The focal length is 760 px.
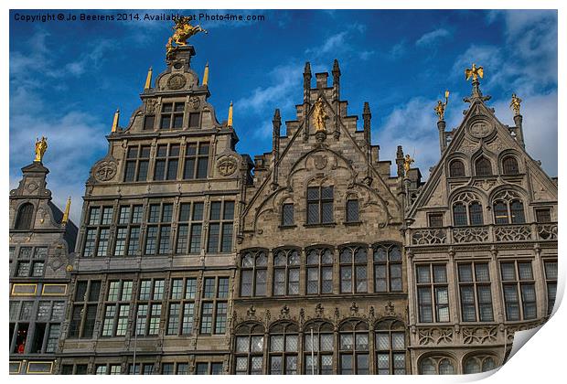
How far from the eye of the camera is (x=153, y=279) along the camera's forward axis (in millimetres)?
26094

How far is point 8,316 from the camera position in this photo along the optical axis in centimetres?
2577

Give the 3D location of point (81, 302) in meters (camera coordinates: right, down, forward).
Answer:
(-6.97, 3.81, 26.12)

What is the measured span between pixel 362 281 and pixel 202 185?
22.6ft

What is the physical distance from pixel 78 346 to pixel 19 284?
11.1 ft

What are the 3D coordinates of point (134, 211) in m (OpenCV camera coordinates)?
(-5.41, 0.72, 27.50)

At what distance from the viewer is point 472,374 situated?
2258 cm

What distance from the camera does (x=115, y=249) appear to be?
88.2ft

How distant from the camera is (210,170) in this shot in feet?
90.5

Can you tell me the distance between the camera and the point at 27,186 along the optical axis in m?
28.1

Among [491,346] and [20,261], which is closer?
[491,346]

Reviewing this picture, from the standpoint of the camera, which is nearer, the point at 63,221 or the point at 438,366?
the point at 438,366

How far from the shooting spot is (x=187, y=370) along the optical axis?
24.5 meters

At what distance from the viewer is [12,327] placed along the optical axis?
85.7ft

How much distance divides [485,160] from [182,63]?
12.2 metres

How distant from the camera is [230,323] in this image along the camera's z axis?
81.9 feet

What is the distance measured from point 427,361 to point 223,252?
25.5 feet

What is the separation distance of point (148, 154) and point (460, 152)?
37.6 ft

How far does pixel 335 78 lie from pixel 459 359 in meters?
11.1

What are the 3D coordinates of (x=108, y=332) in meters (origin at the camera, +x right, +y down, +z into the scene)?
(-5.93, 4.75, 25.58)
